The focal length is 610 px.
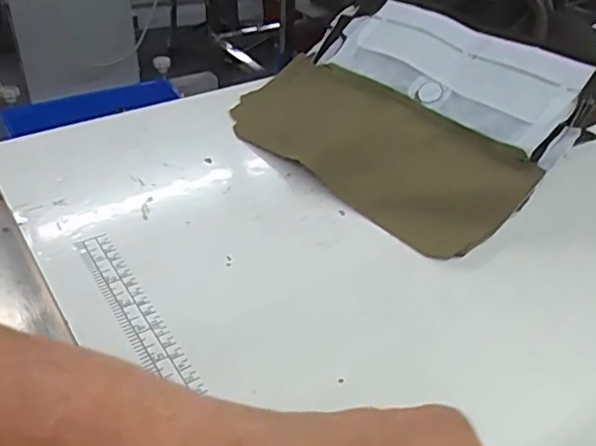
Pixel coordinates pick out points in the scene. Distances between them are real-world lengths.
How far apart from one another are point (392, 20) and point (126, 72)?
1.603 meters

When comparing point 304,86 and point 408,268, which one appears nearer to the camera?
point 408,268

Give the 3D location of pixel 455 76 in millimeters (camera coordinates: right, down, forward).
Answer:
(138, -129, 532)

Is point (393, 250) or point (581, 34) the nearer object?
point (393, 250)

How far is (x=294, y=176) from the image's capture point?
0.499 metres

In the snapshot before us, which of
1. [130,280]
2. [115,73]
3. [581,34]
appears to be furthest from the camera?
[115,73]

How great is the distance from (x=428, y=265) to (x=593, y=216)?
0.159 metres

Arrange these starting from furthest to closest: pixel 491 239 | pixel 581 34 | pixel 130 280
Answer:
pixel 581 34 > pixel 491 239 > pixel 130 280

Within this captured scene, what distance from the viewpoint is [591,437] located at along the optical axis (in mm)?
321

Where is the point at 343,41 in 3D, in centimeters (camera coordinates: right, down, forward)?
(4.5, -18.2, 60.6)

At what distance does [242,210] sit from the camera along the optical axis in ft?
1.480

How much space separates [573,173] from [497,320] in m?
0.208

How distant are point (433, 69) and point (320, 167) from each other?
0.468 ft

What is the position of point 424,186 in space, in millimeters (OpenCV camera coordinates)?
(98, -28, 474)

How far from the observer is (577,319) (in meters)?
0.386

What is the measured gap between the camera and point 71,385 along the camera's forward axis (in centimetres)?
17.1

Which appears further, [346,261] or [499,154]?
[499,154]

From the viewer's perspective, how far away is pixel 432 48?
21.87 inches

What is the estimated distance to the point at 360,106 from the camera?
0.551 metres

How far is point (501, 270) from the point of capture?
0.421 metres

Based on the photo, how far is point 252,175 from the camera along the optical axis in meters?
0.489

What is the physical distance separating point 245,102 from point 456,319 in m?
0.327

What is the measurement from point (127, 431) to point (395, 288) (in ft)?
0.880
